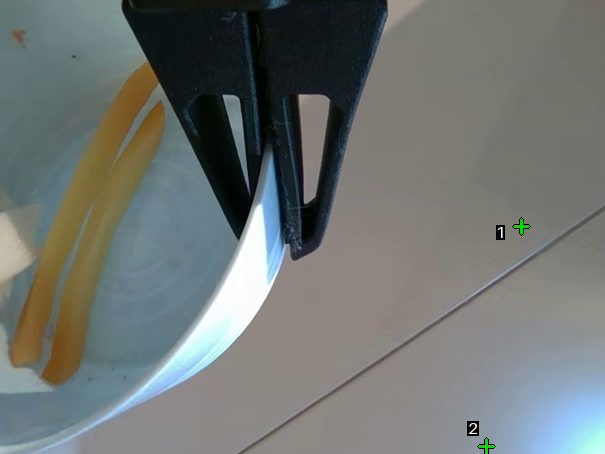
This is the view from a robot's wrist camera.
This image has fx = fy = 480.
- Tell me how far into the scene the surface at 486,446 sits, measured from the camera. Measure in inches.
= 19.9
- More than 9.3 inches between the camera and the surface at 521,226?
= Yep
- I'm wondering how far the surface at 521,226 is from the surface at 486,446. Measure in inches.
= 10.0
